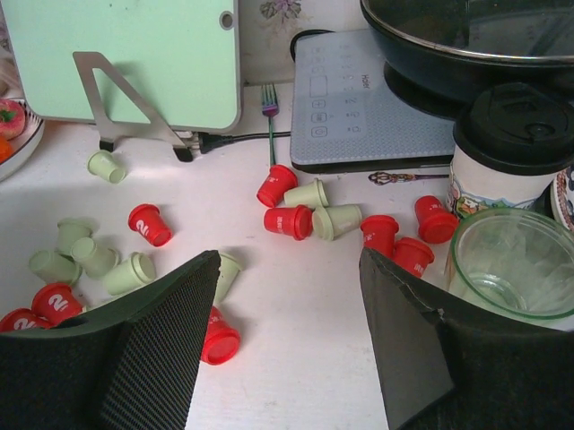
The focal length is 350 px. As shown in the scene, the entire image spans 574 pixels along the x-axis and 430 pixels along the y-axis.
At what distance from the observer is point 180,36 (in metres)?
0.390

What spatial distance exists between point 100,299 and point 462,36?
49.6 cm

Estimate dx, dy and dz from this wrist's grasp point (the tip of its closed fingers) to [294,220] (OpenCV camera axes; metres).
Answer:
(0.011, -0.014, 0.194)

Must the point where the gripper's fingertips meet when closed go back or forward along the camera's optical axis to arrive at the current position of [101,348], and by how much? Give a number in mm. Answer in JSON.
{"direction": "back", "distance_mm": 88}

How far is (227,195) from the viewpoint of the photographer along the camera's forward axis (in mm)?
420

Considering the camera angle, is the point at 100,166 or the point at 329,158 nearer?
the point at 329,158

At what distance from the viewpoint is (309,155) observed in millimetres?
371

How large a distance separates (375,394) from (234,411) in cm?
11.0

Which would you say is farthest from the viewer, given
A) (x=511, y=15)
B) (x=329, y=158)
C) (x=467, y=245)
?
(x=511, y=15)

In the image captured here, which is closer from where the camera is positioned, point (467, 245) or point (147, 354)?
point (147, 354)

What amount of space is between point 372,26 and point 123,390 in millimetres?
369

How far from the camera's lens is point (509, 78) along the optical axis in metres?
0.280

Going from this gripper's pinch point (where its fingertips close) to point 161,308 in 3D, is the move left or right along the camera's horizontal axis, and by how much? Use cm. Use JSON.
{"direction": "left", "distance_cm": 2.6}

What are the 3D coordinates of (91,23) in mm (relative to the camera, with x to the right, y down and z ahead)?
(-238, -233, 419)

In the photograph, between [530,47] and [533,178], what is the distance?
8.63 inches

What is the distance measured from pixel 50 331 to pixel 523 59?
0.329 metres

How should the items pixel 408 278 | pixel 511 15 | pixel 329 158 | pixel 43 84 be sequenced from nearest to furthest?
1. pixel 408 278
2. pixel 329 158
3. pixel 511 15
4. pixel 43 84

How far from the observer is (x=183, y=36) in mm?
388

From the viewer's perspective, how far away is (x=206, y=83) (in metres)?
0.401

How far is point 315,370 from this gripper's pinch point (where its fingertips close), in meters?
0.174

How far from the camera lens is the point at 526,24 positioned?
1.267 ft

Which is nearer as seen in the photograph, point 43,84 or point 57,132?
point 43,84

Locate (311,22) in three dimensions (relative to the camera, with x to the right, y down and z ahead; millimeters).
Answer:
(33, -294, 530)

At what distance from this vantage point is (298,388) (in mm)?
278

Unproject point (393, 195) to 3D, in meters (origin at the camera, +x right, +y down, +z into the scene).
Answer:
(0.114, -0.023, 0.387)

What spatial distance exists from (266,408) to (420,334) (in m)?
0.232

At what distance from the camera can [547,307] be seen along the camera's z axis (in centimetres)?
24.9
